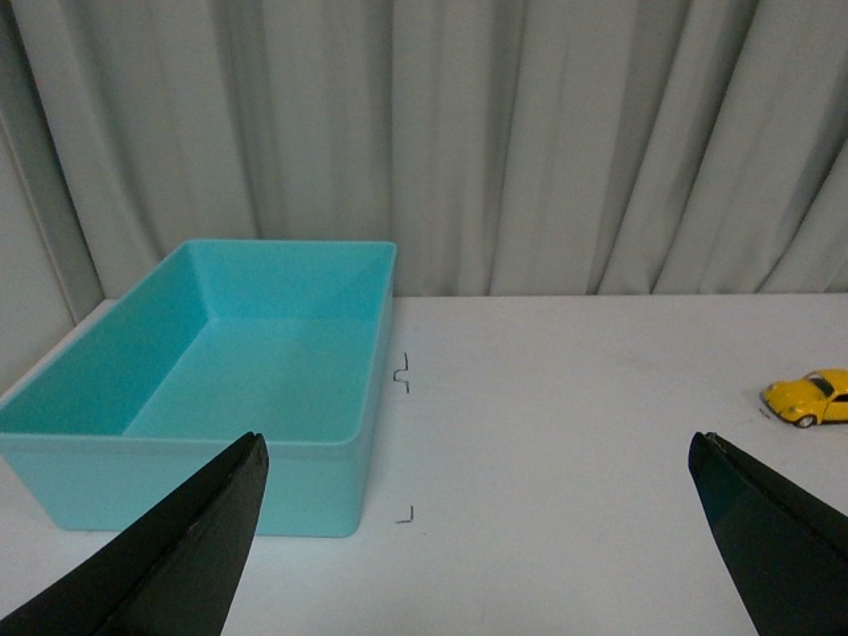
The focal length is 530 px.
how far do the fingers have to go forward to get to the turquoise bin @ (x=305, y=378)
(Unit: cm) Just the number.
35.5
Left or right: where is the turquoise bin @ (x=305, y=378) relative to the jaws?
left
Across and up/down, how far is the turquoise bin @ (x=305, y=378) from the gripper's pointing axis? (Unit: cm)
12.6 to the left, 24.1 down
